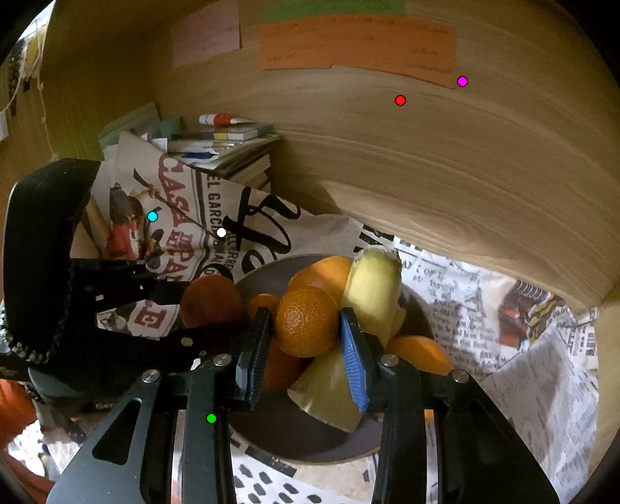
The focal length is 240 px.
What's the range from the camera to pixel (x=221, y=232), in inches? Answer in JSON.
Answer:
{"answer_in": 9.8}
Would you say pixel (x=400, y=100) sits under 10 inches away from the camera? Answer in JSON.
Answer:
{"answer": true}
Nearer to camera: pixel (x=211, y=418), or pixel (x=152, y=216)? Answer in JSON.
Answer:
{"answer": "pixel (x=211, y=418)"}
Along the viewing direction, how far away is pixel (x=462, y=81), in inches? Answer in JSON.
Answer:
{"answer_in": 5.1}
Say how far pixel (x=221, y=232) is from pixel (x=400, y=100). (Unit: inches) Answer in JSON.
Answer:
{"answer_in": 8.9}
